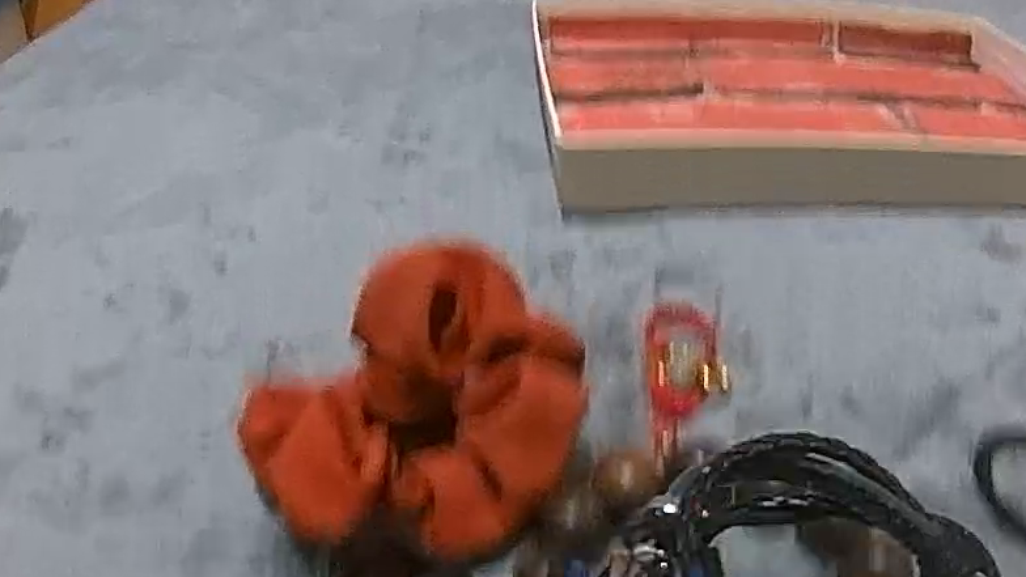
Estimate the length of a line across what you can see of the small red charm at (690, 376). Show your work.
Actual size ≈ 2.9 cm
Edge pixels: (642, 382), (728, 373)
Size in pixels = sqrt((728 - 642)^2 + (382 - 373)^2) = 86 px
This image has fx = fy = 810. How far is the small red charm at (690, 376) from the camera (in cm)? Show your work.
Depth = focal length * actual size / size in pixels = 810 * 2.9 / 86 = 27.3 cm
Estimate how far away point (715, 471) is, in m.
0.135
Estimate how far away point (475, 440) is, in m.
0.200
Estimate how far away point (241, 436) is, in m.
0.195
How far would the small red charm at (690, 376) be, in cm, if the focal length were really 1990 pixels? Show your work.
Depth = focal length * actual size / size in pixels = 1990 * 2.9 / 86 = 67.1 cm
